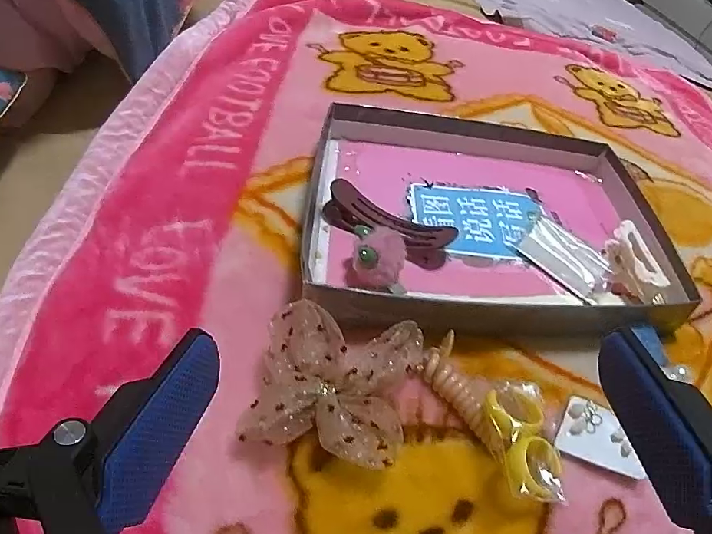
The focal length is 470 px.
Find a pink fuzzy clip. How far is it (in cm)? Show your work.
Location: (378, 259)
Opposite edges: (352, 255), (405, 261)
Apparent size = √((405 - 352)² + (261 - 255)²) = 53 px
True size ≈ 3.5 cm
Distance from the camera = focal length · true size / apparent size = 470 · 3.5 / 53 = 31.0 cm
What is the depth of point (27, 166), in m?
0.35
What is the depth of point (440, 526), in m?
0.20
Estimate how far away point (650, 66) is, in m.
0.88
